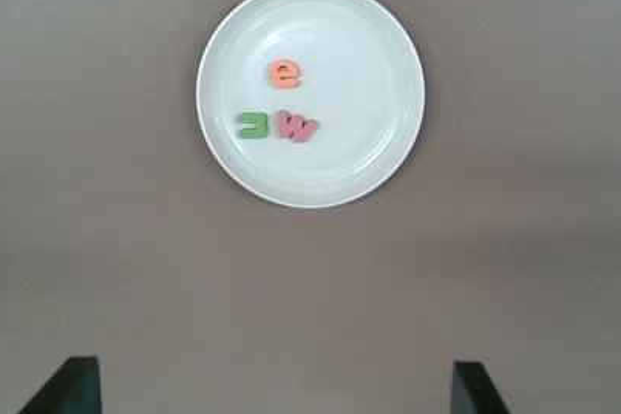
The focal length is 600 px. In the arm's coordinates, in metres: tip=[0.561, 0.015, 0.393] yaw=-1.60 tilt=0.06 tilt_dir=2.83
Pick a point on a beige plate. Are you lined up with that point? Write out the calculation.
Beige plate: pixel (363, 33)
Spot straight below the gripper: (311, 147)
Gap right in the image ~ 0.047 m
Gap up in the image ~ 0.102 m
Image right, in the arm's axes = (cos(yaw), sin(yaw)) = (cos(-1.60), sin(-1.60)) = (-0.029, -1.000)
Image up, in the arm's axes = (-sin(yaw), cos(yaw)) = (1.000, -0.029)
Move = gap right * image right + gap up * image up = 0.047 * (-0.029, -1.000) + 0.102 * (1.000, -0.029) = (0.101, -0.050) m
Target = tip + move = (0.561, 0.015) + (0.101, -0.050) = (0.662, -0.035) m
Distance to move = sqrt(0.101**2 + (-0.050)**2) = 0.113 m
Lined up (within 0.02 m)? 0.113 >= 0.02, so no
